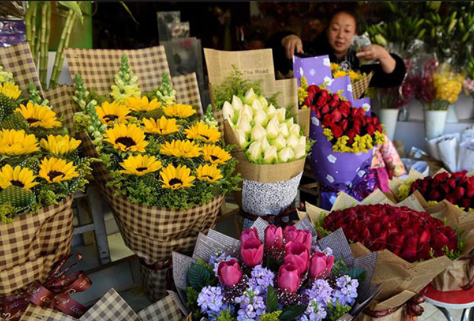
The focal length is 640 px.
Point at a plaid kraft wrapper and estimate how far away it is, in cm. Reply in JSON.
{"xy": [128, 215], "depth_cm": 163.9}
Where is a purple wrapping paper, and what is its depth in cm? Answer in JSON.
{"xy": [322, 149], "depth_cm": 227.4}
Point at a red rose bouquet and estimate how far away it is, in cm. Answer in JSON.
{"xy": [396, 231], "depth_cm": 173.3}
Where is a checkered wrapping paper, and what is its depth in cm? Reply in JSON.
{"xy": [110, 63], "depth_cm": 188.0}
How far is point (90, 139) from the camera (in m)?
1.632
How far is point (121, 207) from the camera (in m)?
1.653
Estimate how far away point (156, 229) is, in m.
1.617
